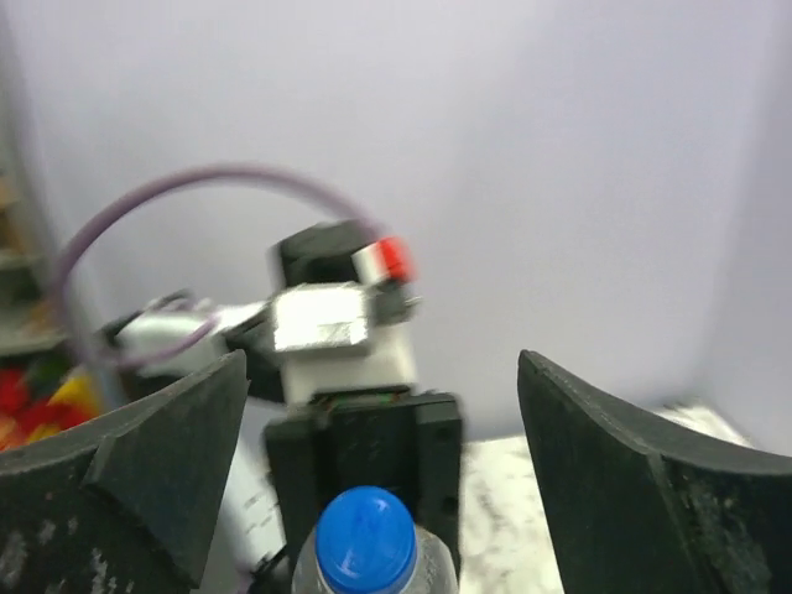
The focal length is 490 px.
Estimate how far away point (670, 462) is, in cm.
6.5
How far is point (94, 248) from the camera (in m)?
0.660
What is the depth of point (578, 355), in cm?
89.0
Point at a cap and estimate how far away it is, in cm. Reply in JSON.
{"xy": [366, 545], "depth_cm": 13.6}
